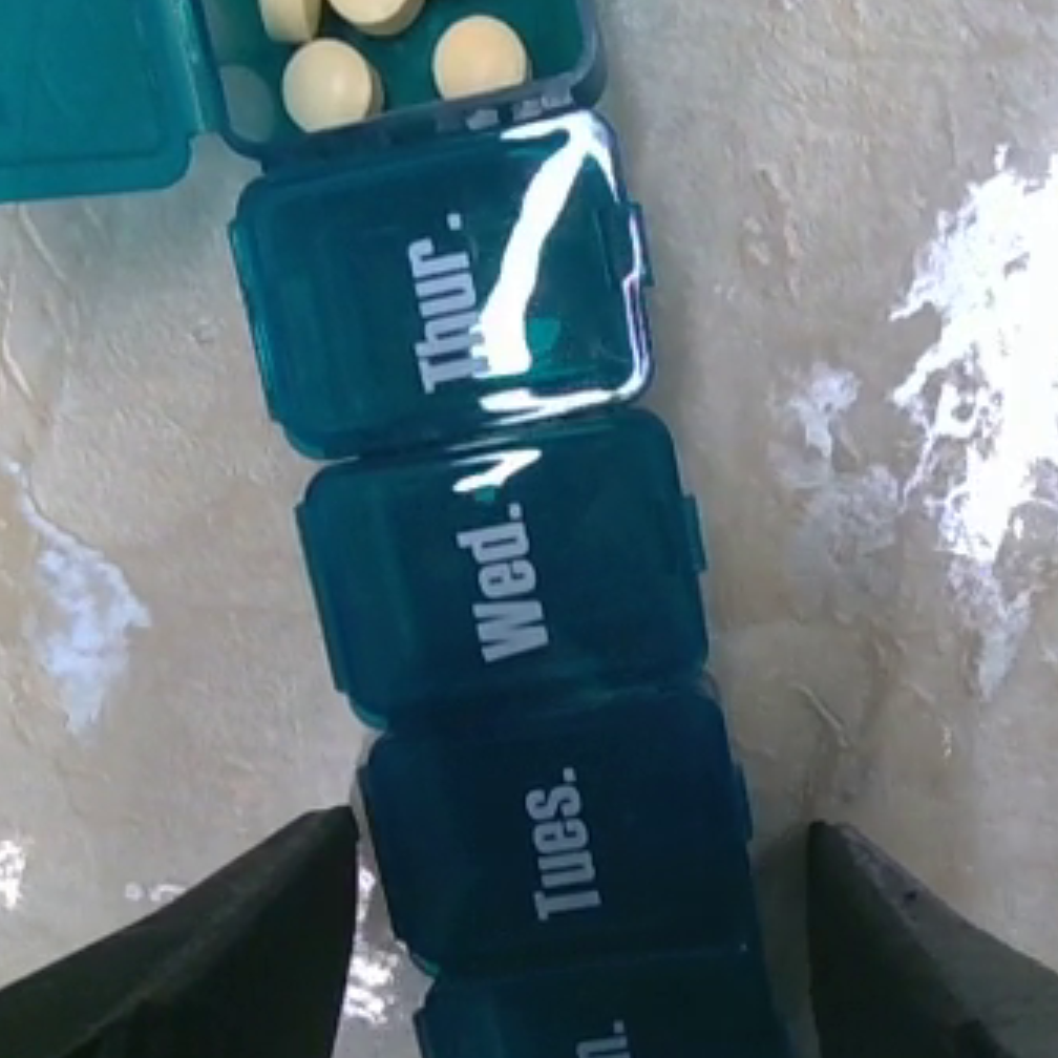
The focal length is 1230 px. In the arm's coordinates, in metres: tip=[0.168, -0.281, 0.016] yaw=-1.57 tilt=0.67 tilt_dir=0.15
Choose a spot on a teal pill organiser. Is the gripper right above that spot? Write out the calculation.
Teal pill organiser: pixel (546, 839)
Spot straight below the gripper: (579, 838)
Gap right in the picture ≈ -0.001 m
Gap up in the picture ≈ 0.006 m
Picture right, in the arm's axes = (cos(yaw), sin(yaw)) = (cos(-1.57), sin(-1.57)) = (0.001, -1.000)
Picture up, in the arm's axes = (-sin(yaw), cos(yaw)) = (1.000, 0.001)
Move = gap right × picture right + gap up × picture up = -0.001 × (0.001, -1.000) + 0.006 × (1.000, 0.001) = (0.006, 0.001) m
New position = tip + move = (0.168, -0.281) + (0.006, 0.001) = (0.174, -0.280) m
Distance to move = √(0.006² + 0.001²) = 0.006 m
Lined up (within 0.02 m)? 0.006 < 0.02, so yes
